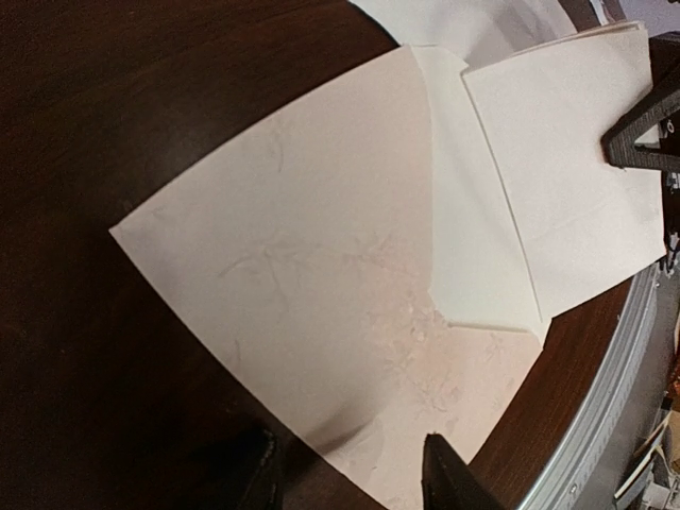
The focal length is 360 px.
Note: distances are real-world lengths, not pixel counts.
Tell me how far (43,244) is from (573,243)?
0.20m

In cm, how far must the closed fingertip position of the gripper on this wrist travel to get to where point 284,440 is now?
2.1

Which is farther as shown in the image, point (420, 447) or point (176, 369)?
point (420, 447)

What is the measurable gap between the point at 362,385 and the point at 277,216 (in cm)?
5.8

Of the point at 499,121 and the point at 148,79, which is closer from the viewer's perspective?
the point at 148,79

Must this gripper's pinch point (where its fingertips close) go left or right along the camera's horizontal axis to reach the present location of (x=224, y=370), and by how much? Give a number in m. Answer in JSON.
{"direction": "left", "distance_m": 0.034}

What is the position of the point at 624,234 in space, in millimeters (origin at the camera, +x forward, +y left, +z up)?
(147, -142, 16)

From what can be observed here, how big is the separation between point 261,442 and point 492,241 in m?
0.11

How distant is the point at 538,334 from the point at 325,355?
0.12 m

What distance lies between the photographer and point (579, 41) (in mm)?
109

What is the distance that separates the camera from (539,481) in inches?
7.63

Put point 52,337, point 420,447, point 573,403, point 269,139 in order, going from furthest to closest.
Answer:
point 573,403, point 420,447, point 269,139, point 52,337

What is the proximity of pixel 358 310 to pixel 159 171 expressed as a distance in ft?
0.22

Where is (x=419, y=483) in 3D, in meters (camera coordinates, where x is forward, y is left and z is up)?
(0.128, -0.029, -0.090)

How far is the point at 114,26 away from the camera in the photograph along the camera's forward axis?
0.06m

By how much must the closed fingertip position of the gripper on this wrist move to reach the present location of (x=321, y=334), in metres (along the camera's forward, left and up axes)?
(0.007, 0.009, 0.033)

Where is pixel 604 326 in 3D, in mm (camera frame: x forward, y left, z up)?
(230, -200, -48)

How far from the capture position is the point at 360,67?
0.10 meters

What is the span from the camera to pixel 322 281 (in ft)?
0.33

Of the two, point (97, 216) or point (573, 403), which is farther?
point (573, 403)

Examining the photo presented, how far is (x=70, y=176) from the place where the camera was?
0.06 meters

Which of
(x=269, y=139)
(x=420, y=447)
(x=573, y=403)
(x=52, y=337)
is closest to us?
(x=52, y=337)

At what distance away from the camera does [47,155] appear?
6.0 cm

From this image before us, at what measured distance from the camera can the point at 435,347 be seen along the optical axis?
0.406 ft

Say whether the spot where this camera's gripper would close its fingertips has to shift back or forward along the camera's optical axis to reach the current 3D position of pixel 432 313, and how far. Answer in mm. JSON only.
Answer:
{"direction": "forward", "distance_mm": 29}

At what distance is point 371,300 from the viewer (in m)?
0.11

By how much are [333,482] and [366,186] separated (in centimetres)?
9.8
